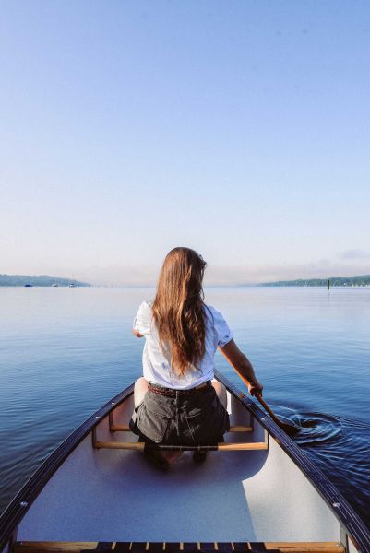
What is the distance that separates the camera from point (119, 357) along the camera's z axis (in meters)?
15.5

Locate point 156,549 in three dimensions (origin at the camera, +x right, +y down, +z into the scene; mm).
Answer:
(-171, 1638, 2322)

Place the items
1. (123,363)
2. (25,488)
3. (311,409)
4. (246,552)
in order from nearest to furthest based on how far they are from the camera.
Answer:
(246,552), (25,488), (311,409), (123,363)

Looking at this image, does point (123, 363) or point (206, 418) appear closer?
point (206, 418)

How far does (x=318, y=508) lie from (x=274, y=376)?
9.66m

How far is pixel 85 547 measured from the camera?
2396 mm

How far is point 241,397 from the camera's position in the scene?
17.4ft

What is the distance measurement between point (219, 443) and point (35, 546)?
73.3 inches

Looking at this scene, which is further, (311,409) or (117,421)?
(311,409)

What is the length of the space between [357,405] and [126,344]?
11.7 m

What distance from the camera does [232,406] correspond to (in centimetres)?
584

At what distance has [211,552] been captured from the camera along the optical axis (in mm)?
2281

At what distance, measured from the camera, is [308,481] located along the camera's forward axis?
304cm

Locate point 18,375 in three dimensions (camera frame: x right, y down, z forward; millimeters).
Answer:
(-5241, 3130, 12242)

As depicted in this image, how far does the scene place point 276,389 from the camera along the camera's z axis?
35.4ft

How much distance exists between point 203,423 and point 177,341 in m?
0.89

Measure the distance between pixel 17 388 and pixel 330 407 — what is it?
8.19m

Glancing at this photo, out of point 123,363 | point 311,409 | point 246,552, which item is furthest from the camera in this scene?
point 123,363

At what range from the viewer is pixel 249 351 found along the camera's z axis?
16688 mm

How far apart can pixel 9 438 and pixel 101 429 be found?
3579mm

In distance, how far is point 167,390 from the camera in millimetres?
3465

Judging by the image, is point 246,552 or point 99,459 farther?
point 99,459

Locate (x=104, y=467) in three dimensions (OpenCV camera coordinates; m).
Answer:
(-0.82, 1.97, 3.98)
